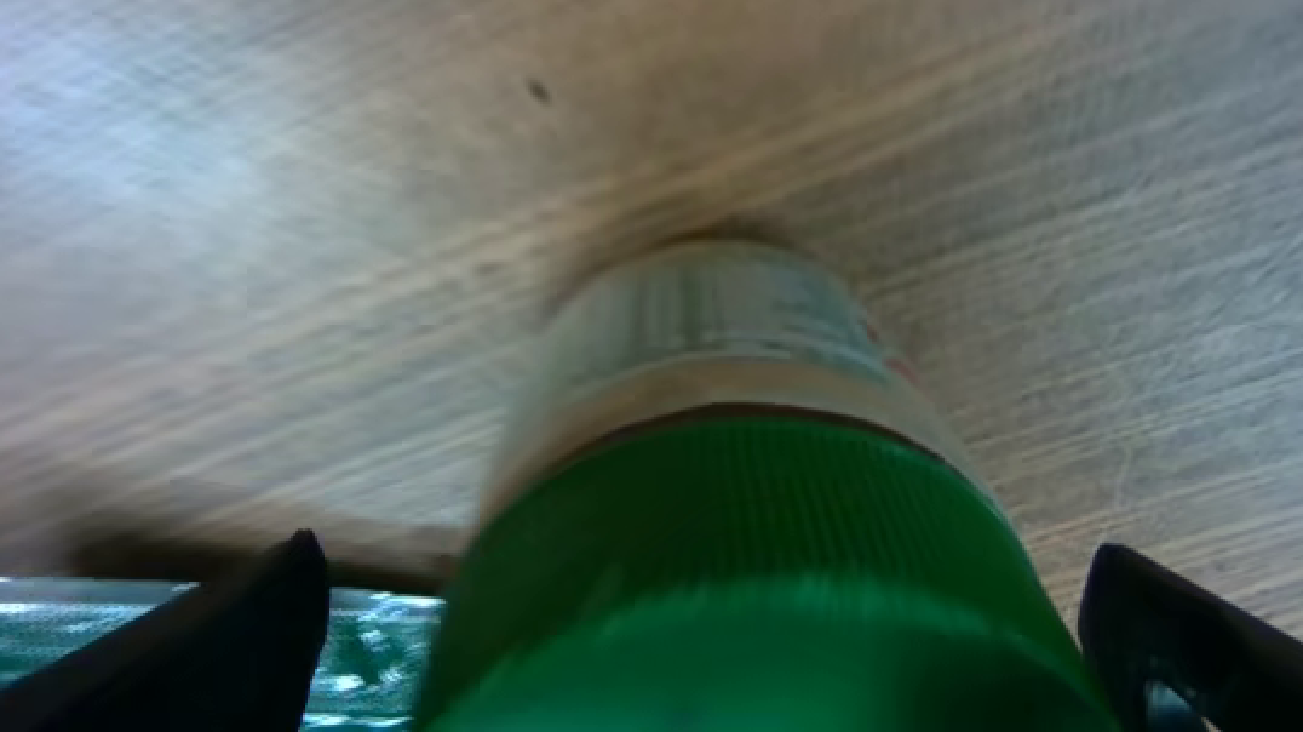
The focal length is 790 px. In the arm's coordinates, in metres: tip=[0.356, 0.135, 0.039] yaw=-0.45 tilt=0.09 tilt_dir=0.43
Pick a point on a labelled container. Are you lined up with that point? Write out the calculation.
Labelled container: pixel (747, 570)
Going straight down, the gripper lands at: (688, 385)
Offset right in the picture ~ 0.002 m
Offset up in the picture ~ 0.024 m (measured in the arm's xy plane; from this camera angle, the point appears below the landing spot)
Picture right, in the arm's axes = (cos(yaw), sin(yaw)) = (cos(-0.45), sin(-0.45)) = (0.900, -0.435)
Picture up, in the arm's axes = (-sin(yaw), cos(yaw)) = (0.435, 0.900)
Move = offset right * picture right + offset up * picture up = 0.002 * (0.900, -0.435) + 0.024 * (0.435, 0.900) = (0.012, 0.021) m
Target = tip + move = (0.356, 0.135) + (0.012, 0.021) = (0.368, 0.156) m
Length of the move = sqrt(0.012**2 + 0.021**2) = 0.024 m
Lined up (within 0.02 m)? 0.024 >= 0.02, so no
